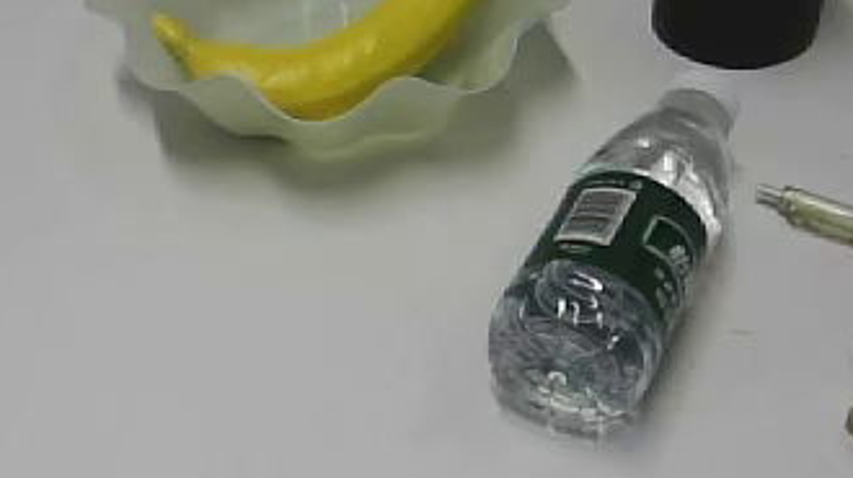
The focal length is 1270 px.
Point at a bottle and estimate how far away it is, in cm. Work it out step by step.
Position in the image: (585, 319)
Opposite edges: (557, 214), (696, 283)
Apparent size = sqrt((696 - 557)^2 + (283 - 214)^2) = 155 px
Real size ≈ 5.5 cm
Distance from the camera = focal length * real size / apparent size = 1270 * 5.5 / 155 = 45.1 cm
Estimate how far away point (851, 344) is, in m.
0.47
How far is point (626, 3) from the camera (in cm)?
63.9
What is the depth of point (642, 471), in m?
0.44
